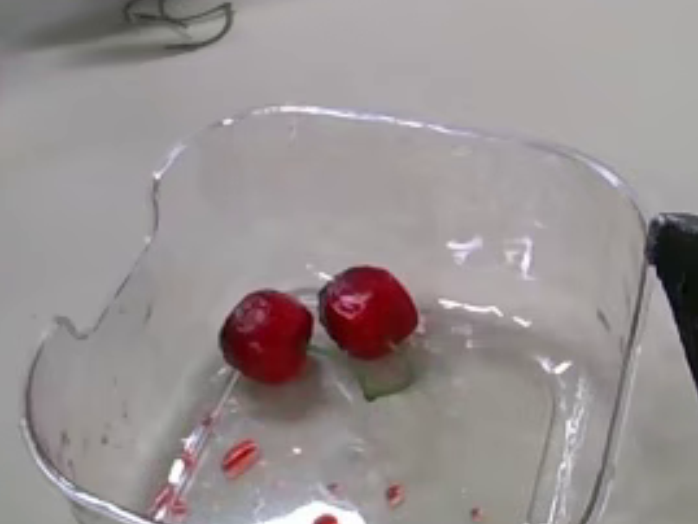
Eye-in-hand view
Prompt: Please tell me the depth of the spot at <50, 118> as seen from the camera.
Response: Around 17.8 inches.

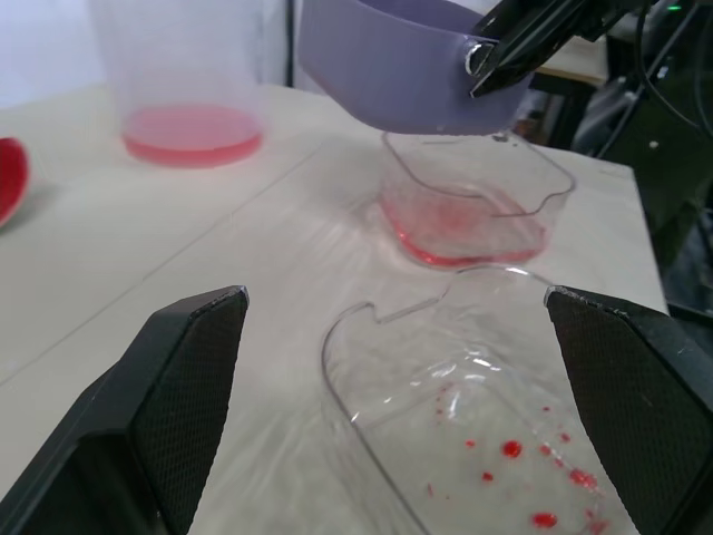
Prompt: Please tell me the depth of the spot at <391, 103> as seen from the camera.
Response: Around 10.4 inches.

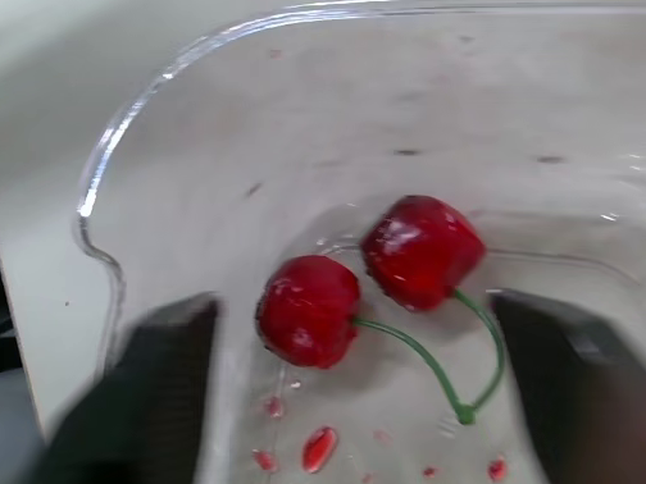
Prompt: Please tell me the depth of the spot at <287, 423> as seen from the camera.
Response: Around 5.5 inches.

